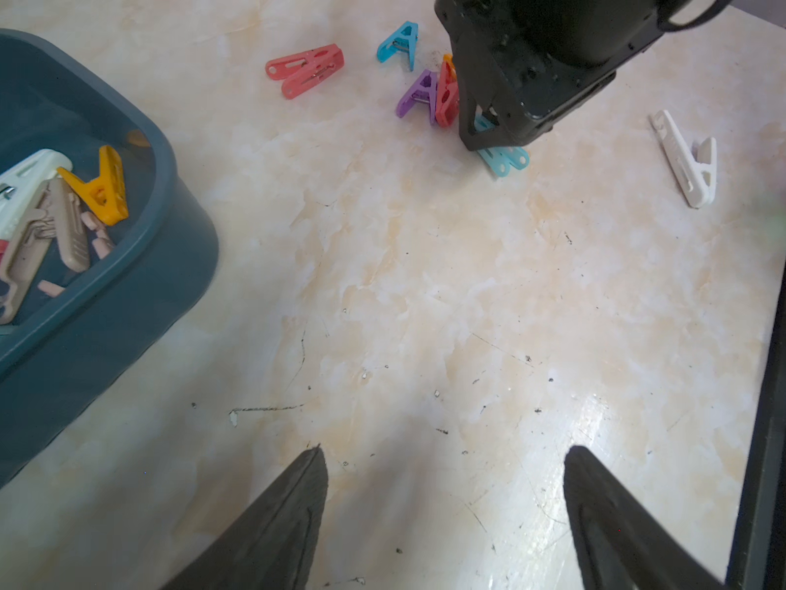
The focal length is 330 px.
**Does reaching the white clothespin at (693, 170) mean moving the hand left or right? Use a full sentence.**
From the hand's current position, the white clothespin at (693, 170) is to the right.

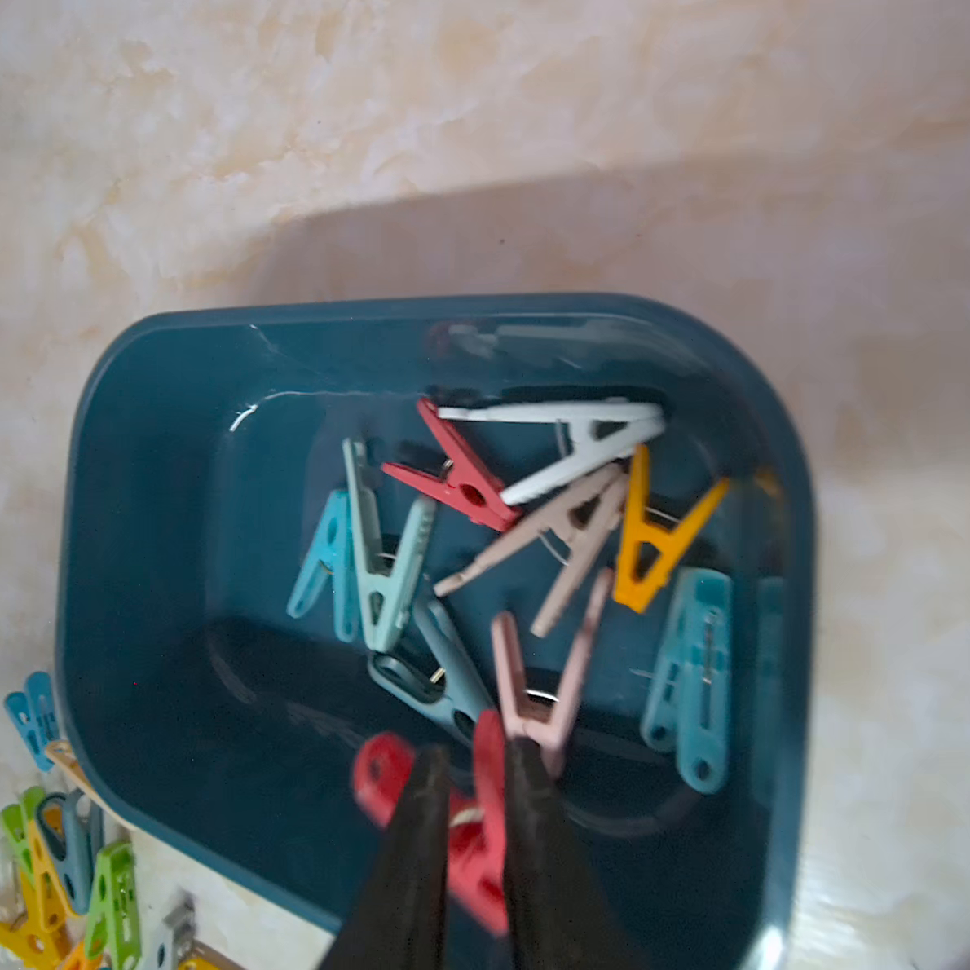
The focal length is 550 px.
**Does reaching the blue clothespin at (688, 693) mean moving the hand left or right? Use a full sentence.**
From the hand's current position, the blue clothespin at (688, 693) is to the right.

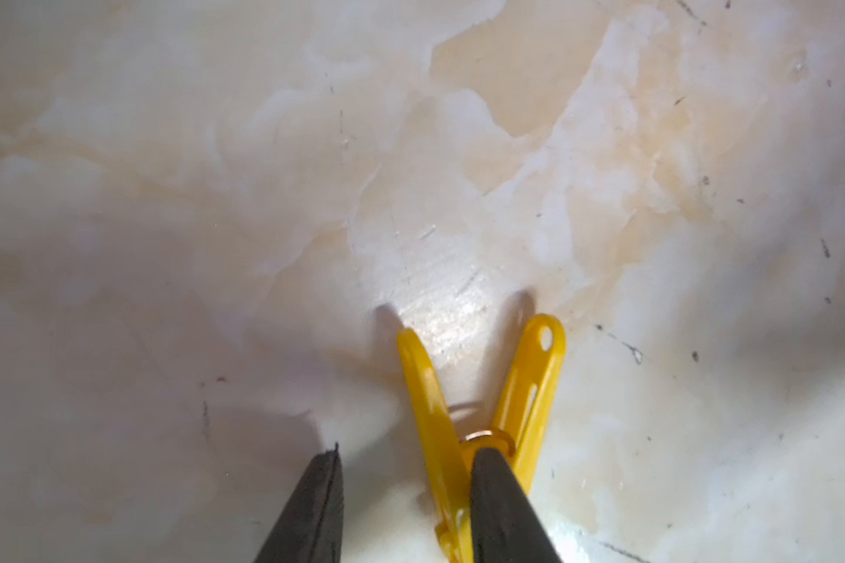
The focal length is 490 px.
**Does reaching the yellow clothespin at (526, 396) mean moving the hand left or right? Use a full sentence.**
From the hand's current position, the yellow clothespin at (526, 396) is to the right.

